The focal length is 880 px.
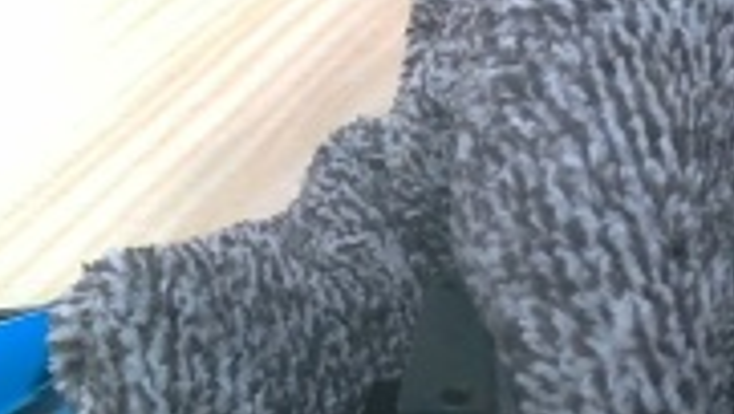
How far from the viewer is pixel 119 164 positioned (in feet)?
0.602

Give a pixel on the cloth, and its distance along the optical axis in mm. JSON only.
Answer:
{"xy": [667, 140], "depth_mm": 74}

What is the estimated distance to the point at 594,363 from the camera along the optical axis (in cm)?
7.1

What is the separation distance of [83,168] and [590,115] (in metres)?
0.131

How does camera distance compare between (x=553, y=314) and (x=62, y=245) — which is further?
(x=62, y=245)

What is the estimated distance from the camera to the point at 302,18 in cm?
20.8

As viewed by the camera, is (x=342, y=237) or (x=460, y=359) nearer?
(x=460, y=359)

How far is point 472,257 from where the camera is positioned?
0.080 metres

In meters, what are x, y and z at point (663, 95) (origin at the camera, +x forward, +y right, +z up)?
(0.075, 0.026, 0.010)

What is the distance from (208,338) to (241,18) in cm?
12.4

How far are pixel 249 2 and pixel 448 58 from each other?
0.430ft

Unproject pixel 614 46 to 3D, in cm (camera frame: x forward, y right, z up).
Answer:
(7.5, 2.1, 1.4)

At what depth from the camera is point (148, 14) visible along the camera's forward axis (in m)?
0.208

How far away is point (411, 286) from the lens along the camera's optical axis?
0.104 metres

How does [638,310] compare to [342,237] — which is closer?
[638,310]

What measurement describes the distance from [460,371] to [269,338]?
0.097ft

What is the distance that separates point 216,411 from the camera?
95 mm

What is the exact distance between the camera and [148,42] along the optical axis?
0.203 m
